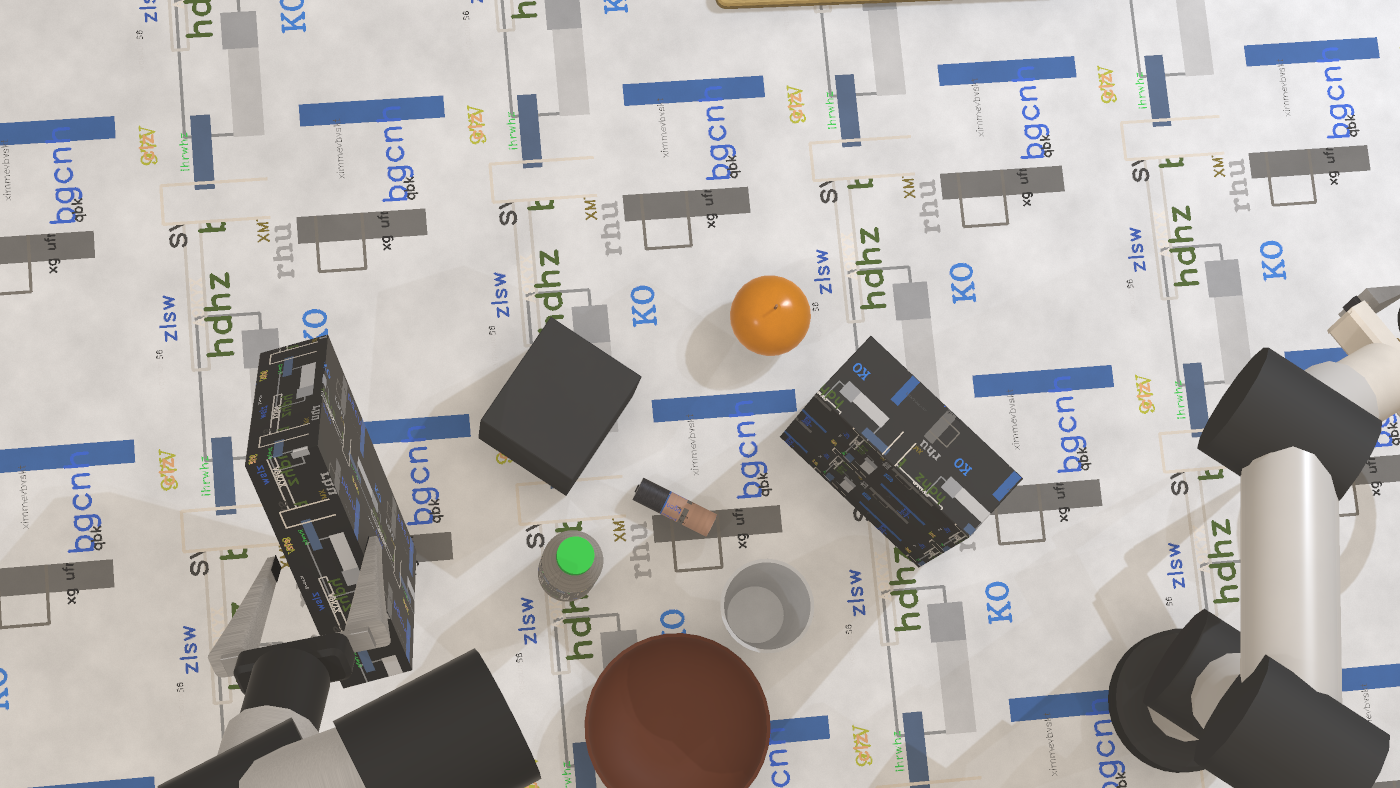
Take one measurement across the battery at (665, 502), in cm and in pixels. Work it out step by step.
Actual size ~ 7.1 cm
Edge pixels: (636, 488), (711, 525)
Size in pixels = sqrt((711 - 636)**2 + (525 - 488)**2) = 84 px
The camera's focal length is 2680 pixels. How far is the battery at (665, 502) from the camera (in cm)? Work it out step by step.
Distance = focal length * actual size / size in pixels = 2680 * 7.1 / 84 = 226.5 cm
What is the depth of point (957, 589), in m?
2.29
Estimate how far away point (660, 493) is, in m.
2.25
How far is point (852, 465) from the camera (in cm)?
217.6
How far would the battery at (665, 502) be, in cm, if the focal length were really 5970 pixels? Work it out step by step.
Distance = focal length * actual size / size in pixels = 5970 * 7.1 / 84 = 504.6 cm
